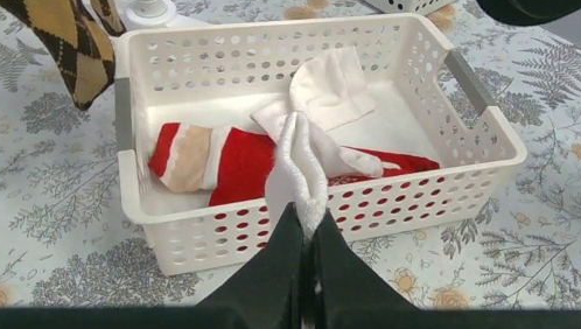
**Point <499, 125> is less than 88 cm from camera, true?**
Yes.

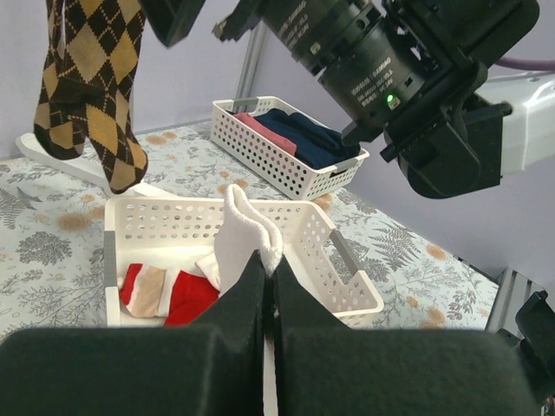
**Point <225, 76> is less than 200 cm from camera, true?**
Yes.

